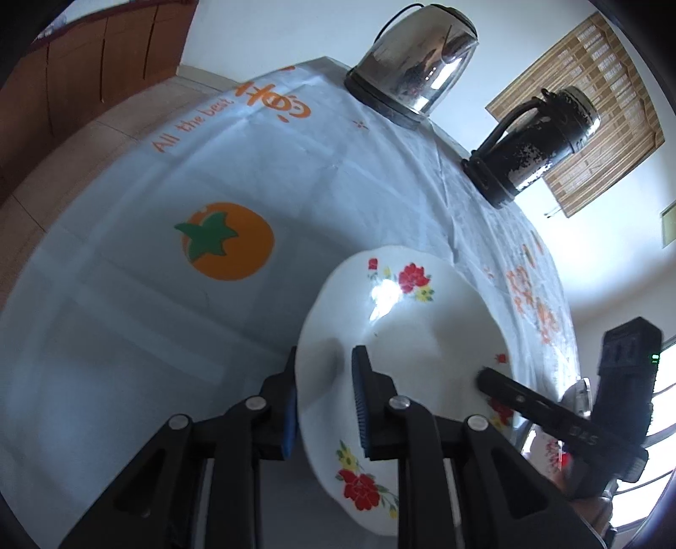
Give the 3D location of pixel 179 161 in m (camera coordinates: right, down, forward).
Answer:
(-0.103, -0.087, 0.139)

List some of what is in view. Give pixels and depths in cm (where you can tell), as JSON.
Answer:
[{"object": "pale blue tablecloth", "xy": [127, 321], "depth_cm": 9.4}, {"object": "steel kettle", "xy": [416, 72]}, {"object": "dark jug", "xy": [537, 144]}]

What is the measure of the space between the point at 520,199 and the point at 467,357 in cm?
206.6

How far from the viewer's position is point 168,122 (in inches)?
5.75

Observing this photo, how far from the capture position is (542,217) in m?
1.534

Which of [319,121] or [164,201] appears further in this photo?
[319,121]

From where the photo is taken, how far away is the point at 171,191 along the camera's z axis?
0.423 ft

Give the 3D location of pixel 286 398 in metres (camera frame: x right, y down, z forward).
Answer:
(-0.014, 0.036, 0.079)

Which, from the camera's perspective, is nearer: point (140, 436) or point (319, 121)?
point (140, 436)

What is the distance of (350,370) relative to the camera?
12.3 cm

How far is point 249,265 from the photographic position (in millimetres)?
138

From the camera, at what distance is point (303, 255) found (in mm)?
157

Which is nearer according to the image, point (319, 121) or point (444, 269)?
point (444, 269)

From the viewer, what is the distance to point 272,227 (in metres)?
0.155

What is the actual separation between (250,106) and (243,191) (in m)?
0.124

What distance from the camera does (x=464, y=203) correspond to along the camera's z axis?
0.334 m

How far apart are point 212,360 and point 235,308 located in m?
0.029

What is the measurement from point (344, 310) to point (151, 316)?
3.74 inches
